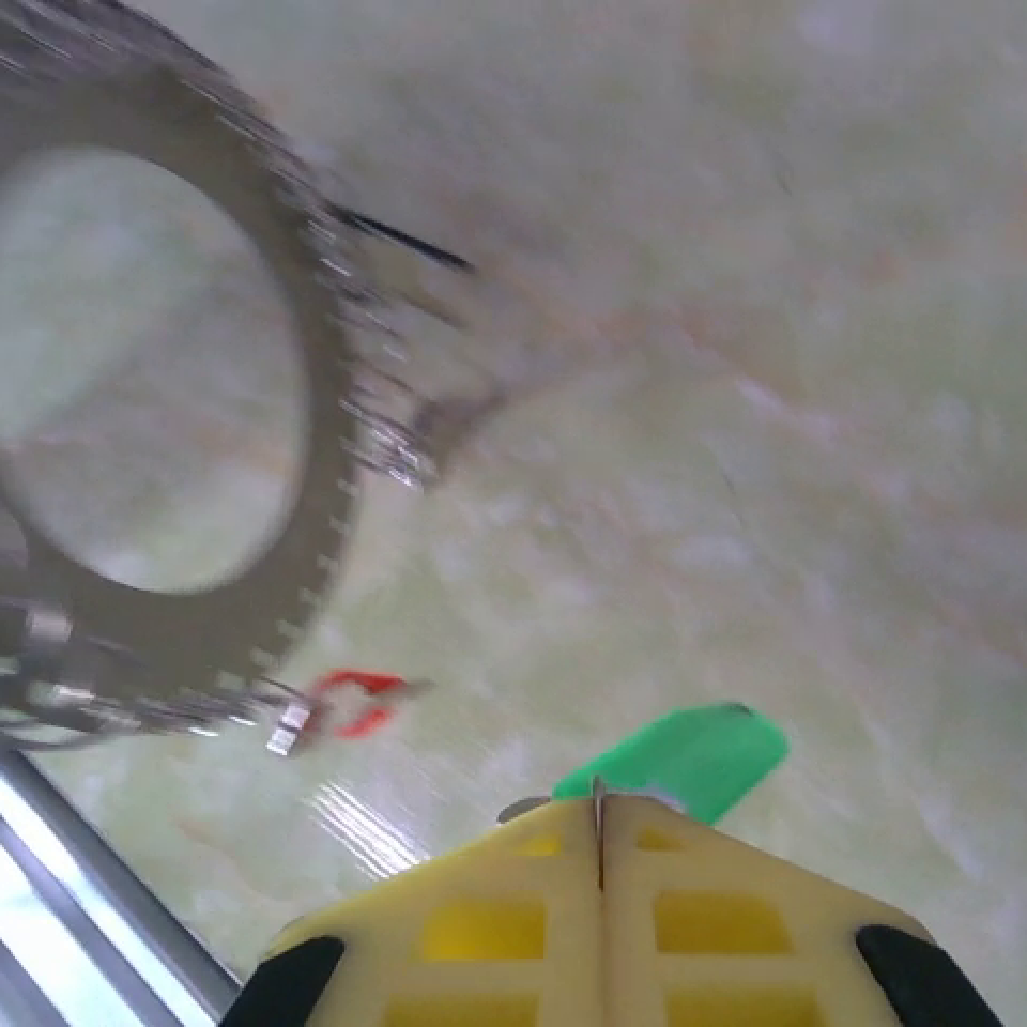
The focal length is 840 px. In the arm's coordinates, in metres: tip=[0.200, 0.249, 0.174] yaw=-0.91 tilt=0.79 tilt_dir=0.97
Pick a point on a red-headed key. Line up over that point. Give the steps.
Red-headed key: at (354, 702)
Going straight down, the gripper lands at: (764, 803)
Offset right in the image ≈ -0.138 m
Offset up in the image ≈ 0.035 m
Image right, in the arm's axes = (cos(yaw), sin(yaw)) = (cos(-0.91), sin(-0.91)) = (0.614, -0.790)
Image up, in the arm's axes = (-sin(yaw), cos(yaw)) = (0.790, 0.614)
Move = offset right · image right + offset up · image up = -0.138 · (0.614, -0.790) + 0.035 · (0.790, 0.614) = (-0.057, 0.131) m
New position = tip + move = (0.200, 0.249) + (-0.057, 0.131) = (0.143, 0.380) m
Distance to move = √((-0.057)² + 0.131²) = 0.143 m
Lined up to begin with (within 0.02 m)? 0.143 ≥ 0.02, so no
